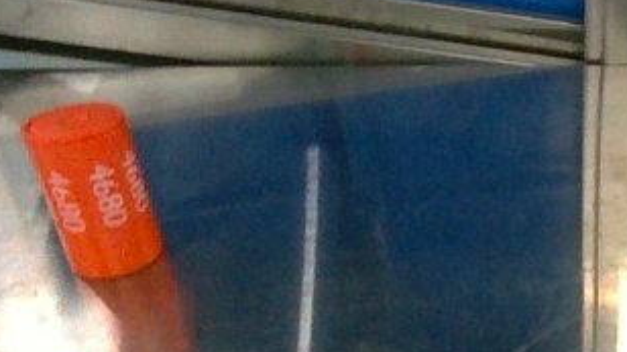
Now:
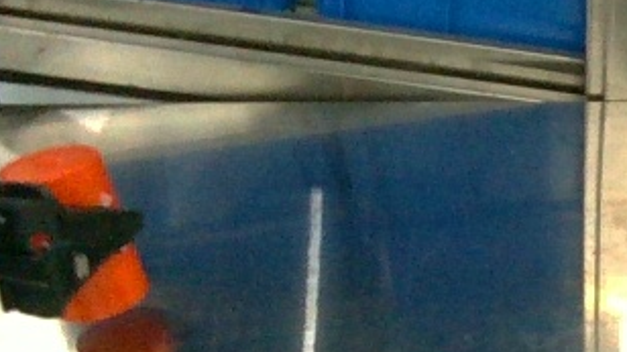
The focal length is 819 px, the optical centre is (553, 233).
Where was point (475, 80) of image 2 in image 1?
[472, 45]
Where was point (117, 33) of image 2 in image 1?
out of view
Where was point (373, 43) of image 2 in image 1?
[367, 8]
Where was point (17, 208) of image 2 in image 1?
moved
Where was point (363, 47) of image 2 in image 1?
[357, 12]
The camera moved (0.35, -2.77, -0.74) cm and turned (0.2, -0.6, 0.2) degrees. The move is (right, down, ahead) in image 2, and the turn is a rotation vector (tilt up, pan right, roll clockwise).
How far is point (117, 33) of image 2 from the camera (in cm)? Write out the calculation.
Match in image 1: out of view, so can't triangulate
Estimated depth ≈ 74.6 cm
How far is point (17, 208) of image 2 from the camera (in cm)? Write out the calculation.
Match in image 1: it moved, so can't triangulate
Estimated depth ≈ 37.2 cm
